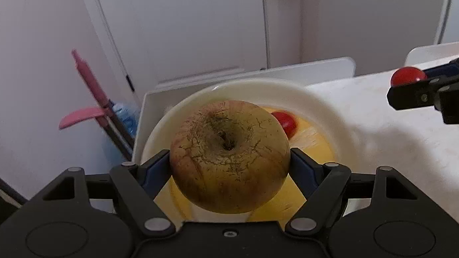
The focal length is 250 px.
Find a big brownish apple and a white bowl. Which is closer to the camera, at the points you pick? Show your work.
Big brownish apple: at (230, 157), depth ≈ 12.1 cm
White bowl: at (314, 99), depth ≈ 25.8 cm
Compare the depths: 12.1 < 25.8
Closer: big brownish apple
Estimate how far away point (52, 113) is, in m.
0.66
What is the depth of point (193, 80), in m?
1.36
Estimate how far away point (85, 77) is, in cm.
35.7
